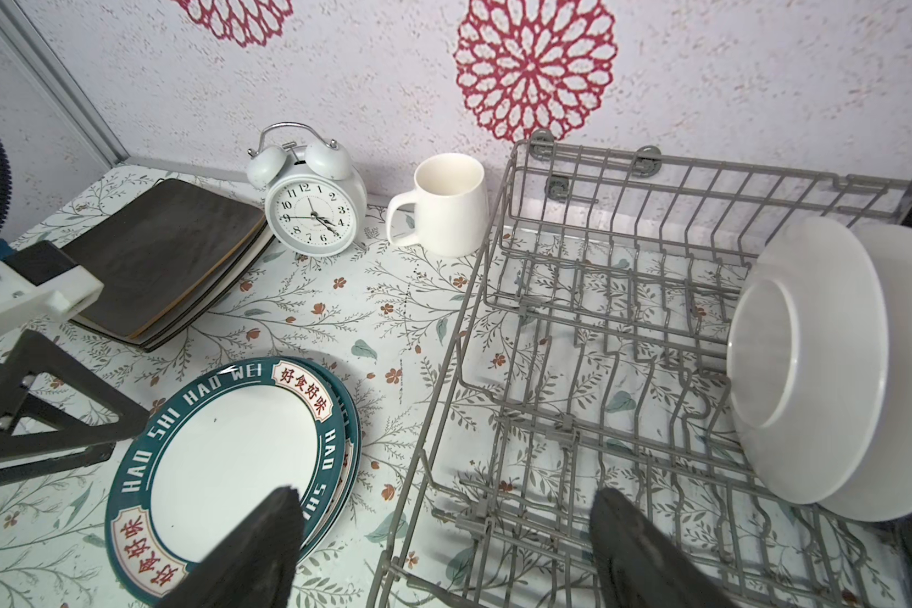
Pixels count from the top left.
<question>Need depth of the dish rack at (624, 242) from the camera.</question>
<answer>46.6 cm</answer>
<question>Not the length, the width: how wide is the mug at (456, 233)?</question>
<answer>10.4 cm</answer>
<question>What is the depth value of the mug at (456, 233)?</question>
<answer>43.4 cm</answer>
